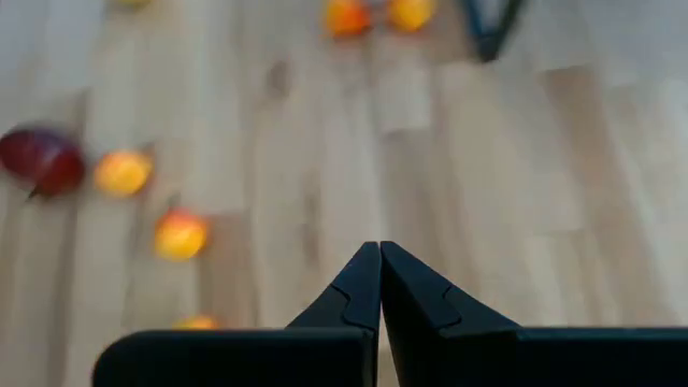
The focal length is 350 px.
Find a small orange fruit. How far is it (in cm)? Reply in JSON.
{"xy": [125, 166], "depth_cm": 23.5}
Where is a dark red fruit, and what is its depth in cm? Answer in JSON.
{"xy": [41, 157], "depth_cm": 22.4}
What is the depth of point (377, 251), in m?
0.096
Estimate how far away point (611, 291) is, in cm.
21.4
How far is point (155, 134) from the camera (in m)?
0.265
